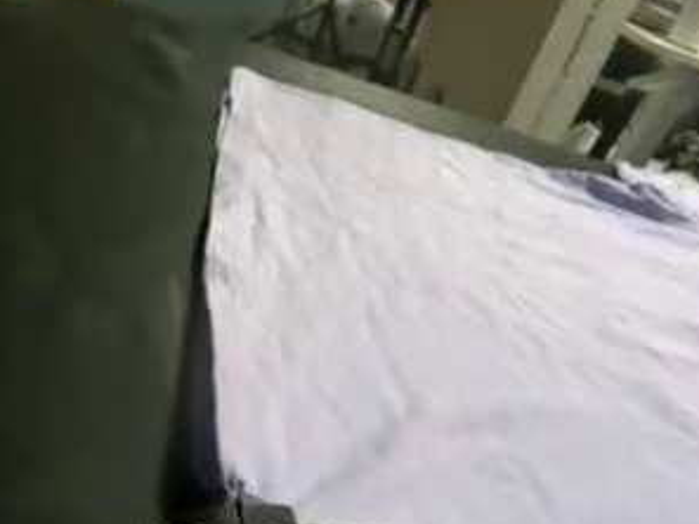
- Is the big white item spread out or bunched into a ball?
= Spread out, slightly wrinkled
- Measure the surface at (364, 492) to the shirt at (584, 390), straight line. Answer in mm. Roughly is fine.
= 151
- Does the shirt at (584, 390) appear deeper in the image than the surface at (641, 310)? Answer yes or no.
= no
- Which one is more in the foreground, the surface at (688, 88) or the surface at (230, 286)?
= surface at (230, 286)
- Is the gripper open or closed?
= It can't be told from this photo, as the gripper's jaws aren't clearly visible.
- At what distance from the camera does the surface at (364, 492) appear? Answer in mm. Roughly is fine.
= 263
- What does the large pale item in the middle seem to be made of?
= Fabric
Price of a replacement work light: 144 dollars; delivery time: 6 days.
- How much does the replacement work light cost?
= The replacement work light costs 144 dollars.
